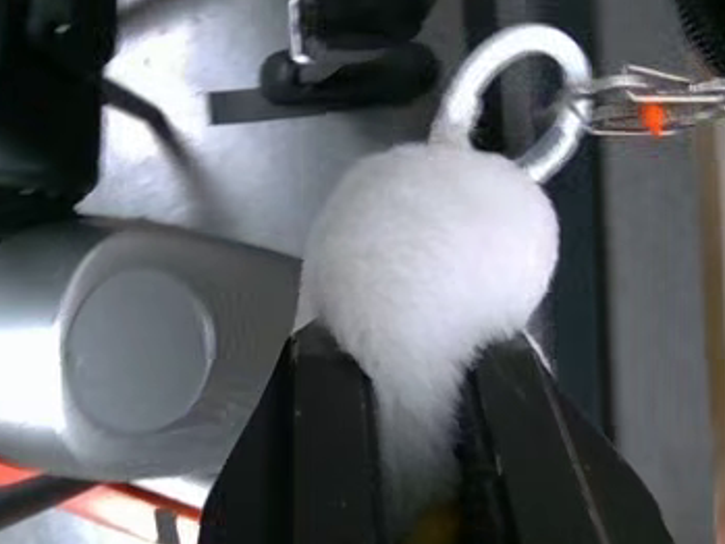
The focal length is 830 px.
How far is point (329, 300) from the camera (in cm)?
8.4
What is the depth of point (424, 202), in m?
0.09
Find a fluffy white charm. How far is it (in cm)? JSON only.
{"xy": [433, 273], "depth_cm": 8.1}
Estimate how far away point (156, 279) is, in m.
0.28
